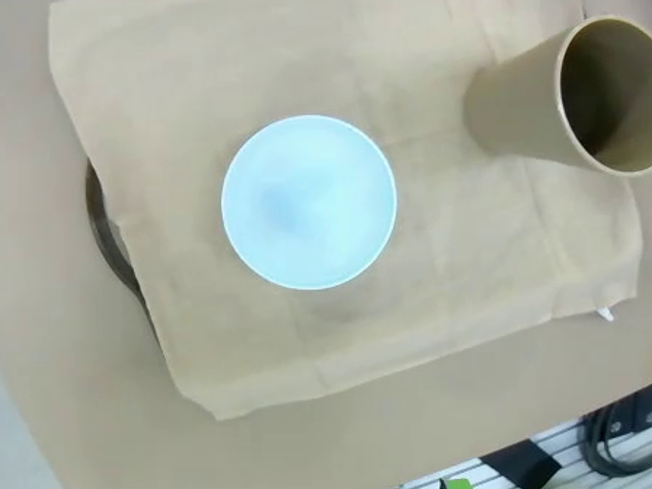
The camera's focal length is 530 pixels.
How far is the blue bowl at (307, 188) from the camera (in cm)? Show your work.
Real size ≈ 11.5 cm
Edges: (221, 202), (396, 202)
Size in pixels = 396 − 221 = 175 px
Distance = focal length × real size / size in pixels = 530 × 11.5 / 175 = 34.8 cm
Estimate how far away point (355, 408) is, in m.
0.446
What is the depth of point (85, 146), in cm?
33.3
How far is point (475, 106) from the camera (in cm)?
34.9
